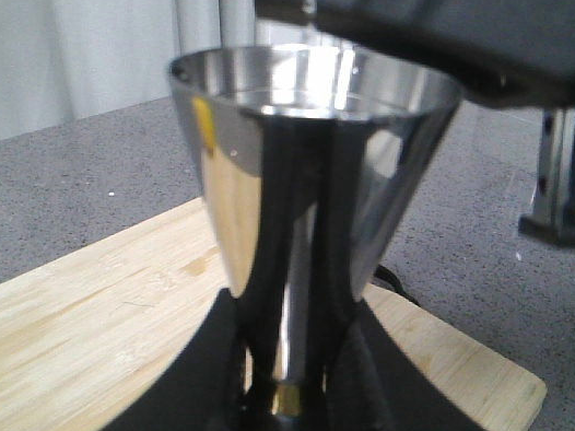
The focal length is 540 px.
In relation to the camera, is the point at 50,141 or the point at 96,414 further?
the point at 50,141

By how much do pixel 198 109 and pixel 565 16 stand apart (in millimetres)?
76

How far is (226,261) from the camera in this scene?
0.302 feet

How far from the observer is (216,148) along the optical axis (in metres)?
0.075

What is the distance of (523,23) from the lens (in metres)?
0.105

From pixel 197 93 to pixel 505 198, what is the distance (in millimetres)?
475

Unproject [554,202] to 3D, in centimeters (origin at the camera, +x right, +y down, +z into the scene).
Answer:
(6.3, -0.3, 12.8)

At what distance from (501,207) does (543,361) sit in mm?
179

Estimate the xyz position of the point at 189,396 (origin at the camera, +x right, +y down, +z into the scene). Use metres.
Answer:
(-0.013, 0.023, 0.072)

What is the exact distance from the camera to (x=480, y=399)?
28.7cm

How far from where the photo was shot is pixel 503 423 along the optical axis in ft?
0.907

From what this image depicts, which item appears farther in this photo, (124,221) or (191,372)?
(124,221)

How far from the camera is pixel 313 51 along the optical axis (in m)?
0.114

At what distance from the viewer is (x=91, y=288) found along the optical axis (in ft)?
1.129

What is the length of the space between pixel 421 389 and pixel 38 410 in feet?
0.822

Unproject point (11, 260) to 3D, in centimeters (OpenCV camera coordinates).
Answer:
(-19.6, 3.2, 39.2)

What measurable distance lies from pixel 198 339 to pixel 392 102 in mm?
62

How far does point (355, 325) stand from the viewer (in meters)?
0.095

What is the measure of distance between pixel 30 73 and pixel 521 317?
0.502 meters

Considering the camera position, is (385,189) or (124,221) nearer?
(385,189)

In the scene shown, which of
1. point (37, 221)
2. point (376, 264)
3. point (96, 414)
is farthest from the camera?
point (37, 221)

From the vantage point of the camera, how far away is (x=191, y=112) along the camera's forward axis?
7.5cm

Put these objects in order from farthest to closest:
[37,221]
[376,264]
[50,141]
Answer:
[50,141], [37,221], [376,264]
